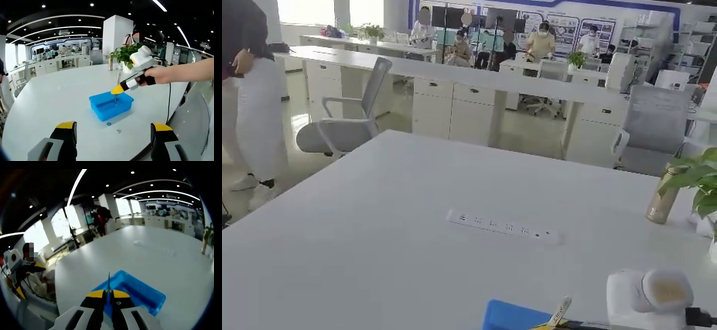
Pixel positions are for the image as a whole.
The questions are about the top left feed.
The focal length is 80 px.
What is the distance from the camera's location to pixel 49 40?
4109 millimetres

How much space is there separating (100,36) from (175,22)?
4.29 m

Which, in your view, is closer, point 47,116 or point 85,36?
point 47,116

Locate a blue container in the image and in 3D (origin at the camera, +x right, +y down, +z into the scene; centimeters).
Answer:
(110, 105), at (1.5, 12.2, 39.2)

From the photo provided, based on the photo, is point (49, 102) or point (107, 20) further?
point (107, 20)

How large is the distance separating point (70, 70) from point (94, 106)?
839 mm

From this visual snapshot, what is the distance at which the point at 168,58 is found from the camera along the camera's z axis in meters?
4.88

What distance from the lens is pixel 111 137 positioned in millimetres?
232

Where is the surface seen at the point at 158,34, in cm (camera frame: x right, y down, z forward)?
(112.4, -105.4, 139.6)

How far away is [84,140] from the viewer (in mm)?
217

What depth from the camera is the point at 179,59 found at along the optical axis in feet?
14.19

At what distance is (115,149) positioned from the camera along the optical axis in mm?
187

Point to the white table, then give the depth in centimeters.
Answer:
(54, 98), 43.6 centimeters

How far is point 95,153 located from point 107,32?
3.64 metres

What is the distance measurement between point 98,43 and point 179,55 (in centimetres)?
589.8

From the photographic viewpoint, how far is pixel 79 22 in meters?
3.57

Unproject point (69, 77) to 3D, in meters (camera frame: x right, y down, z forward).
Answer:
(-0.375, -0.035, 0.787)

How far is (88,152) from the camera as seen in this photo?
0.578ft

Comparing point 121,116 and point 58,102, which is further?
point 58,102
